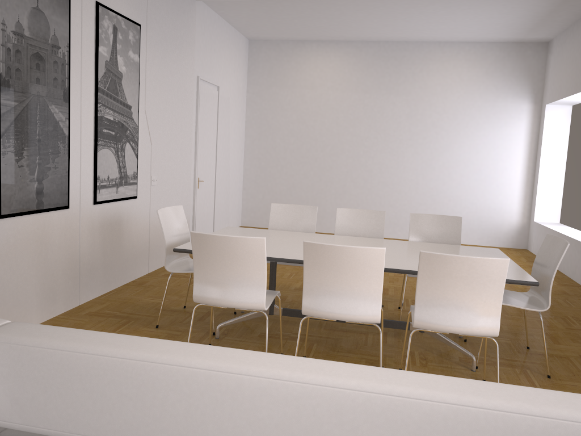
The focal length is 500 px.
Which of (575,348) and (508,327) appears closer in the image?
(575,348)

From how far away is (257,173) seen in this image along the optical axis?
9.57 metres

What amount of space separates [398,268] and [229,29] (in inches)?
246

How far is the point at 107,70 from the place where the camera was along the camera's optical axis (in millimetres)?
4583

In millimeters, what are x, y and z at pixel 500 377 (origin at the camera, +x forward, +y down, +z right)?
(3392, 1148, 1414)

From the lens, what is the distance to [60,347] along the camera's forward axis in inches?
56.1

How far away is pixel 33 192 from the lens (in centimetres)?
375

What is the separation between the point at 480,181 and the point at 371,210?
4.68m

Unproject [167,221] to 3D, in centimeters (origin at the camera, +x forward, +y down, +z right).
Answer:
(410, 11, -100)

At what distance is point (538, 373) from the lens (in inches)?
137

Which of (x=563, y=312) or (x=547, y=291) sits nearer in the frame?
(x=547, y=291)

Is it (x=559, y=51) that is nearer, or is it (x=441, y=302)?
(x=441, y=302)

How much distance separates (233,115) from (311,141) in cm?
152

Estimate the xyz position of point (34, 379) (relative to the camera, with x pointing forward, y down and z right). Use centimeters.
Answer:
(142, 48, -72)

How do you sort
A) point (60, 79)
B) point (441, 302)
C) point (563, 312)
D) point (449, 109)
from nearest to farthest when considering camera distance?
point (441, 302), point (60, 79), point (563, 312), point (449, 109)

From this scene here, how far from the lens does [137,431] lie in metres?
1.35

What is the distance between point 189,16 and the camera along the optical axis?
20.7 ft

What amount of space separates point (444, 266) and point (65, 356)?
2018mm

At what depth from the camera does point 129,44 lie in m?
4.92

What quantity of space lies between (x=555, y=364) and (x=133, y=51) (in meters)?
4.61

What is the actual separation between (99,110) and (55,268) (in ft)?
4.70

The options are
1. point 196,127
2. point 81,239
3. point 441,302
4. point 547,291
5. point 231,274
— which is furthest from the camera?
point 196,127

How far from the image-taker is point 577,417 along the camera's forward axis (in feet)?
3.83
